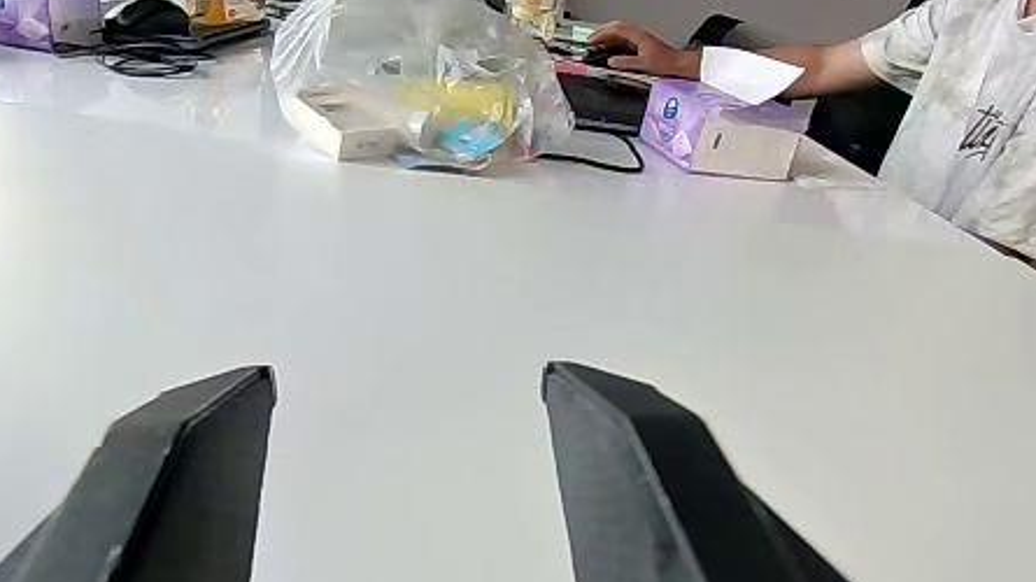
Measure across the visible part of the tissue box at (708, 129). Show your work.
True size ≈ 14.6 cm
Edges: (647, 113), (793, 153)
Size in pixels = sqrt((793 - 647)^2 + (153 - 113)^2) = 151 px
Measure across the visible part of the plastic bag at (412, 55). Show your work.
True size ≈ 25.7 cm
Edges: (304, 5), (569, 129)
Size in pixels = sqrt((569 - 304)^2 + (129 - 5)^2) = 293 px
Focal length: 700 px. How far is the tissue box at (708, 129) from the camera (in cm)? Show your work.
Distance from the camera = focal length * true size / size in pixels = 700 * 14.6 / 151 = 67.7 cm
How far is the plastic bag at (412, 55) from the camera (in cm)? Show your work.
Distance from the camera = focal length * true size / size in pixels = 700 * 25.7 / 293 = 61.4 cm
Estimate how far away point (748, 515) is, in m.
0.063
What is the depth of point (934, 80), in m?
0.853
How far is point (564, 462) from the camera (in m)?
0.094
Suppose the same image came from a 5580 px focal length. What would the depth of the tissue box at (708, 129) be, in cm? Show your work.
Distance from the camera = focal length * true size / size in pixels = 5580 * 14.6 / 151 = 539.5 cm
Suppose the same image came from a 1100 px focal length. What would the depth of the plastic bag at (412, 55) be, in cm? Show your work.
Distance from the camera = focal length * true size / size in pixels = 1100 * 25.7 / 293 = 96.5 cm
